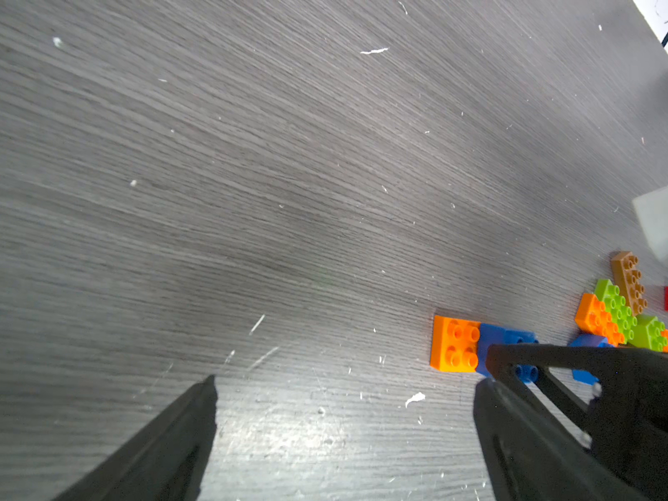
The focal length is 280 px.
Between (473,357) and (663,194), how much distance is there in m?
0.124

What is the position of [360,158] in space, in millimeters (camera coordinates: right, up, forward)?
(17, 55, 174)

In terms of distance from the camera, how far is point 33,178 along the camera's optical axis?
109 millimetres

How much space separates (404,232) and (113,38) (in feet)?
0.576

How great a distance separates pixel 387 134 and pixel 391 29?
0.236 ft

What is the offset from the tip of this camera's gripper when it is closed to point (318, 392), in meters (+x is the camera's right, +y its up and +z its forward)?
(-0.010, -0.025, 0.059)

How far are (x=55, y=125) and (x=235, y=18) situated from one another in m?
0.096

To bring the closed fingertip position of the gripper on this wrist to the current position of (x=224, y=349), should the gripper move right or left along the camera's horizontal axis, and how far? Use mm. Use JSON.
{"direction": "left", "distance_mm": 54}

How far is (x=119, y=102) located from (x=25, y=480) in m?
0.141

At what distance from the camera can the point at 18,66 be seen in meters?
0.108

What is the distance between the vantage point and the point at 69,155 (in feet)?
0.374

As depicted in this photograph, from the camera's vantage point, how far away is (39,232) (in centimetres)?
10.9

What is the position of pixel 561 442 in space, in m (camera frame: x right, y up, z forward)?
(0.054, -0.042, 0.066)

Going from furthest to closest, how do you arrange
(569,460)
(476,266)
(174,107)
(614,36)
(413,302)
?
1. (614,36)
2. (476,266)
3. (413,302)
4. (174,107)
5. (569,460)

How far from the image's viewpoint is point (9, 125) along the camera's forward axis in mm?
107

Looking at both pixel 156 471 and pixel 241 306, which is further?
pixel 241 306

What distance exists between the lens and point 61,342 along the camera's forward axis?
0.111 metres

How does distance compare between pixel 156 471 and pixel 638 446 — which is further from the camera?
pixel 638 446

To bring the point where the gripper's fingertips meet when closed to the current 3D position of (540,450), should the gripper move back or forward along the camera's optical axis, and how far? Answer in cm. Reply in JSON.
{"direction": "back", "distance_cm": 3.0}

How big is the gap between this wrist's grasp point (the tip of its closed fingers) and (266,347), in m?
0.059

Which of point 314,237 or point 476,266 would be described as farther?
point 476,266

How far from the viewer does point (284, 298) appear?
0.491 feet

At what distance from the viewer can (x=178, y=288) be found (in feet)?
0.422

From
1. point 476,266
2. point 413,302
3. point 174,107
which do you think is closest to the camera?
point 174,107

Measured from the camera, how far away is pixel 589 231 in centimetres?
29.5

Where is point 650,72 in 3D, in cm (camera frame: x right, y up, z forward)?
(48.0, 25.2, 40.8)

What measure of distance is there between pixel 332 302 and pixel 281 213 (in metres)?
0.055
